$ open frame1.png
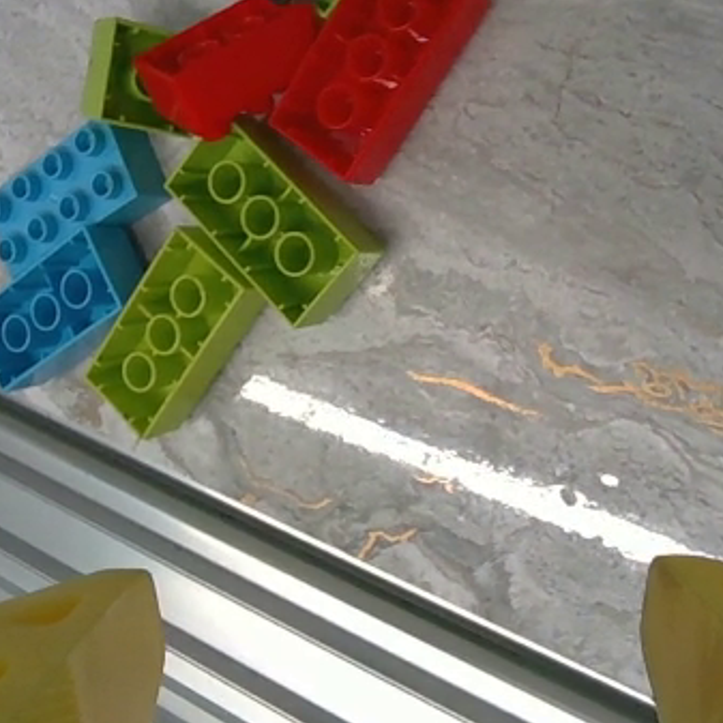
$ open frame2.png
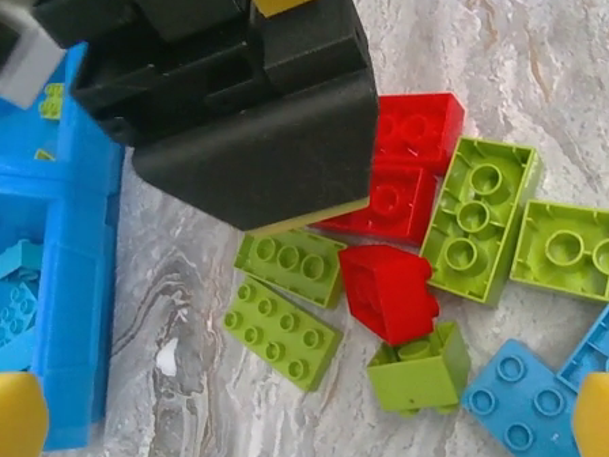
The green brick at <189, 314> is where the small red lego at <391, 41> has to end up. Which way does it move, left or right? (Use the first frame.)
left

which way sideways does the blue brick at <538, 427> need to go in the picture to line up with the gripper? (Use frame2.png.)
left

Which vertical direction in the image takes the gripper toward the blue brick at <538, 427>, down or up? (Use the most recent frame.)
down

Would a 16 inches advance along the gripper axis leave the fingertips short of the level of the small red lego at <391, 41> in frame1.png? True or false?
False

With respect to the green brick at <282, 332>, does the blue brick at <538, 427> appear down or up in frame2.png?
down

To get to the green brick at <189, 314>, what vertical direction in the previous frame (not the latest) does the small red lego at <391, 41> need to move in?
down

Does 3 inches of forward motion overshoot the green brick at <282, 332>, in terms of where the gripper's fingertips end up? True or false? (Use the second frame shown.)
False

